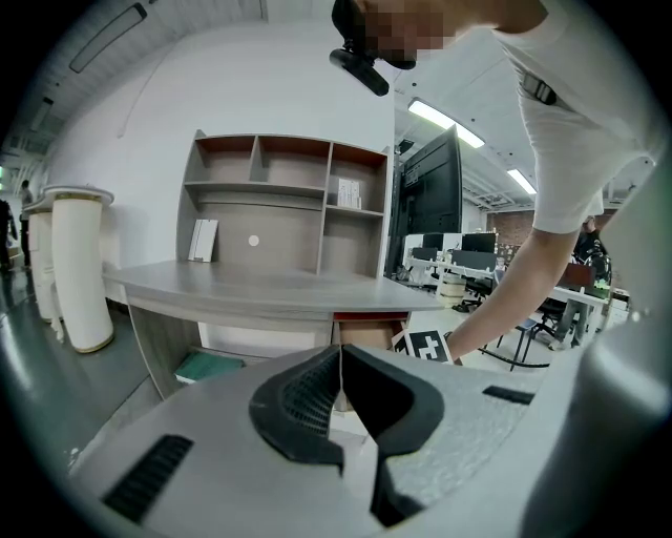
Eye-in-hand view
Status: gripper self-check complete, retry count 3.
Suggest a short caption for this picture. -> Gripper facing a grey desk with shelves
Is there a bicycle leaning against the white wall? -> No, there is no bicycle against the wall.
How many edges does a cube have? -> A cube has 12 edges.
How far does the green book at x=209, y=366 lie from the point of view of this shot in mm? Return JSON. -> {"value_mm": 495}
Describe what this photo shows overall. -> A wide fisheye view shows a grey desk with a shelved hutch against a white wall, with dark gripper jaws in the foreground. A person in a white top leans in from the right, wearing a dark device on their head. Behind them is an office-like room with more desks, screens and chairs.
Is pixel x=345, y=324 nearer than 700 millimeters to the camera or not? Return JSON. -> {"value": true}
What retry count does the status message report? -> The reported retry count is 3.
